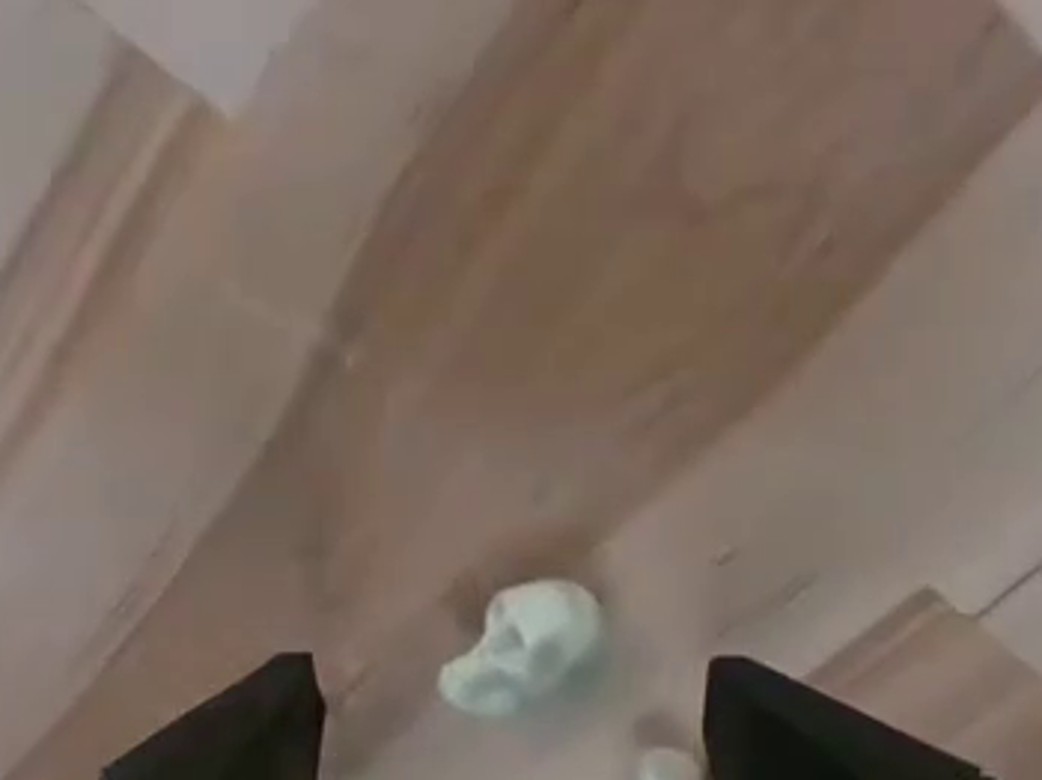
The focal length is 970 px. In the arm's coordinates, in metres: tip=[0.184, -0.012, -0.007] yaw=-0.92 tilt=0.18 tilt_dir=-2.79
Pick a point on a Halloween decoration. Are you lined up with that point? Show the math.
Halloween decoration: pixel (519, 641)
Where the gripper would land: (524, 646)
Offset right in the picture ≈ 0.000 m
Offset up in the picture ≈ 0.001 m
Picture right, in the arm's axes = (cos(yaw), sin(yaw)) = (cos(-0.92), sin(-0.92)) = (0.606, -0.796)
Picture up, in the arm's axes = (-sin(yaw), cos(yaw)) = (0.796, 0.606)
Move = offset right * picture right + offset up * picture up = 0.000 * (0.606, -0.796) + 0.001 * (0.796, 0.606) = (0.001, 0.001) m
New position = tip + move = (0.184, -0.012) + (0.001, 0.001) = (0.185, -0.011) m
Length of the move = sqrt(0.001^2 + 0.001^2) = 0.001 m
Lined up (within 0.02 m)? 0.001 < 0.02, so yes
